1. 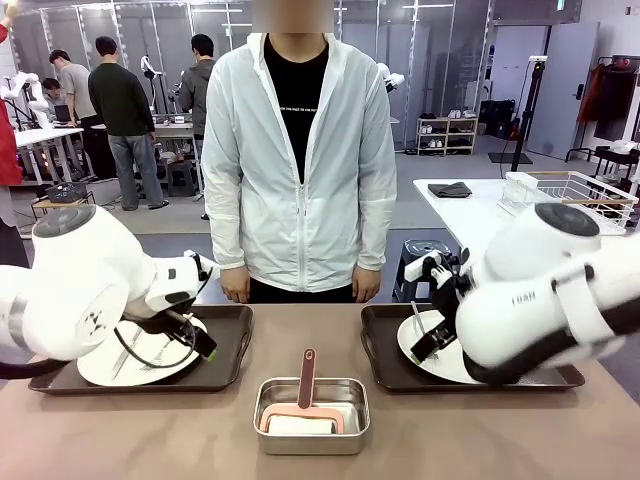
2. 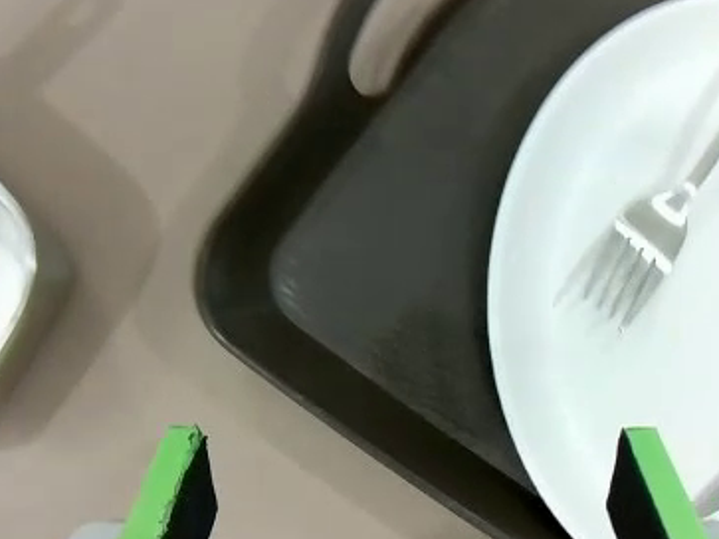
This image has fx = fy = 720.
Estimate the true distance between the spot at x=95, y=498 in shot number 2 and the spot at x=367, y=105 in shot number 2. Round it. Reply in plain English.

Around 7 inches.

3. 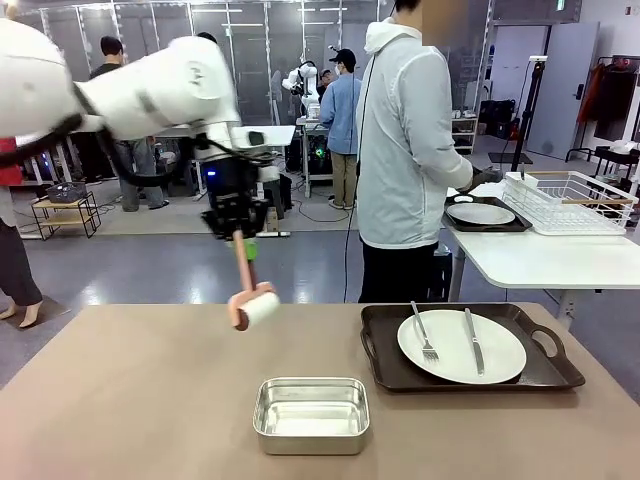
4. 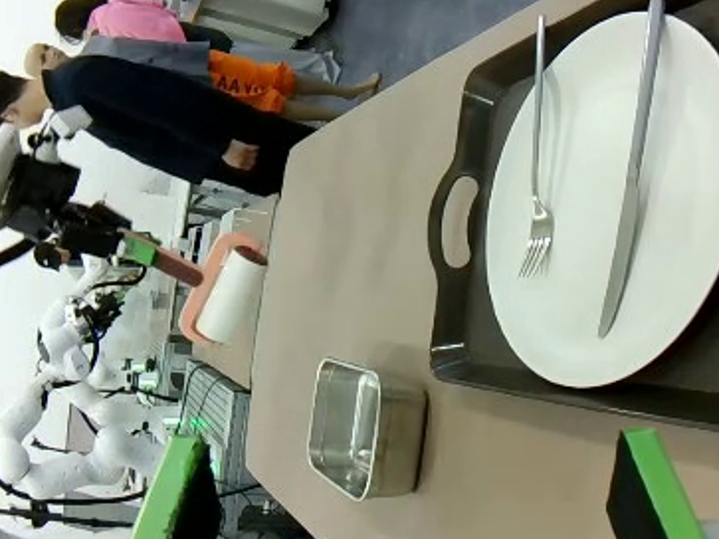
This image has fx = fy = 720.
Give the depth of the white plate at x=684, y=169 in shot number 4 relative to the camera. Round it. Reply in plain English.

Approximately 16 inches.

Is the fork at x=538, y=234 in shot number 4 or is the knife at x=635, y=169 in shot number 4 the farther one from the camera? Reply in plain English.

I think the fork.

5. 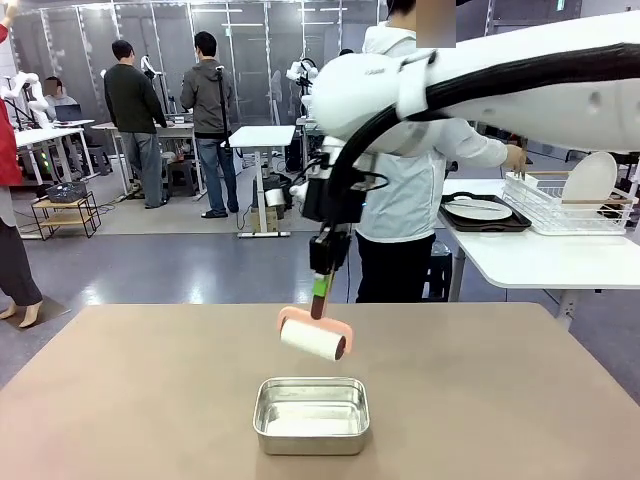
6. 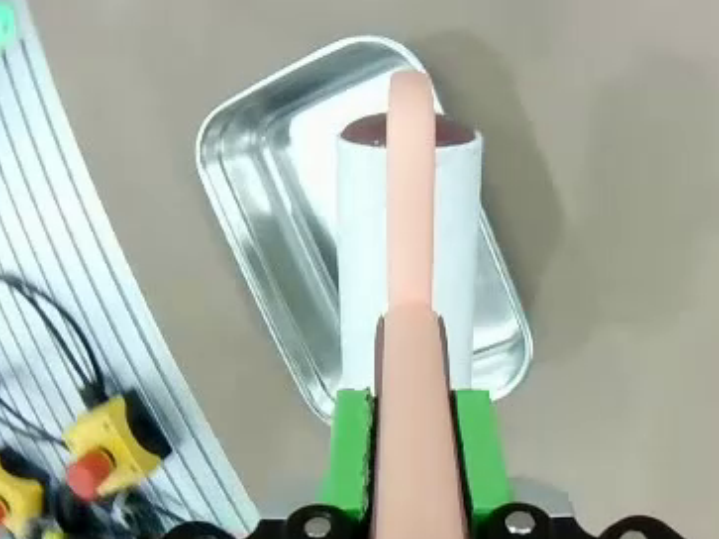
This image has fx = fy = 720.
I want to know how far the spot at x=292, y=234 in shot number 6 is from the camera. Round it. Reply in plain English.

16 inches.

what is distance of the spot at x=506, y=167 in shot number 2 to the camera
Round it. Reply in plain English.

The camera is 11 inches from the spot at x=506, y=167 in shot number 2.

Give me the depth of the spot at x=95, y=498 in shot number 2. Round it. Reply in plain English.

Its depth is about 10 inches.

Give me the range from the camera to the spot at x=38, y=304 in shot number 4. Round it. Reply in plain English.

That's 169 inches.

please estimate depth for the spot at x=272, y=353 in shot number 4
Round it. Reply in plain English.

Roughly 47 inches from the viewpoint.

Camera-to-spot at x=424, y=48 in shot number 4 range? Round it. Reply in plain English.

It's 116 inches away.

